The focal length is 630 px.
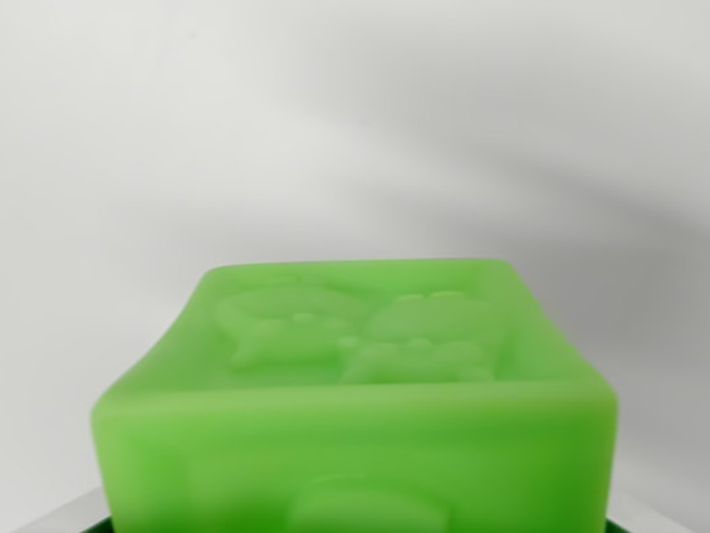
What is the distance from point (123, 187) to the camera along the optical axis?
252 millimetres

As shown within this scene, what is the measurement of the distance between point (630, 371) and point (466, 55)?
0.15m

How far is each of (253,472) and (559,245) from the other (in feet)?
0.67

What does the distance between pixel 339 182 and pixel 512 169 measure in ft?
0.22

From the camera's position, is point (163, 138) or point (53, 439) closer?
point (163, 138)

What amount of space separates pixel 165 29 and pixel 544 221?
0.16 m

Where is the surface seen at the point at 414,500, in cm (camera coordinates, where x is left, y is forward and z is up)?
(-0.7, 7.6, -2.8)

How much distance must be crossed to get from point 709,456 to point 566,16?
196 mm

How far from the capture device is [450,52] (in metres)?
0.23

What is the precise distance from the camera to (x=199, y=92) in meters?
0.24

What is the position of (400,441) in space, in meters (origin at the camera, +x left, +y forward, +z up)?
(-0.005, 0.073, -0.020)

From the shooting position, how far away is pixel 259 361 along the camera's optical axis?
0.271 ft

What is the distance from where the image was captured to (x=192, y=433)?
7.3 centimetres

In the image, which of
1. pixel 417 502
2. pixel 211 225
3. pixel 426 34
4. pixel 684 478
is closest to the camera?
pixel 417 502

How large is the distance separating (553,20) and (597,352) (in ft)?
0.43

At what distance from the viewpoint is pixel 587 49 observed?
23.4 cm

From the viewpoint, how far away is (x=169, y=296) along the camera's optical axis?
0.26 meters

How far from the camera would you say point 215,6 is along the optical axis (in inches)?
9.22

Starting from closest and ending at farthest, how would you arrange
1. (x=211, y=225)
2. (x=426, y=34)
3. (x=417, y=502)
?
(x=417, y=502)
(x=426, y=34)
(x=211, y=225)

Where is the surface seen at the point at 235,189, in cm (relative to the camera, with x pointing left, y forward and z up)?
(4.6, 25.1, 3.0)

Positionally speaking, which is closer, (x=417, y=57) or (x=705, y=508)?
(x=417, y=57)

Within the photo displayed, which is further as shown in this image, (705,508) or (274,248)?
(705,508)

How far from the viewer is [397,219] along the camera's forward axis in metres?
0.25
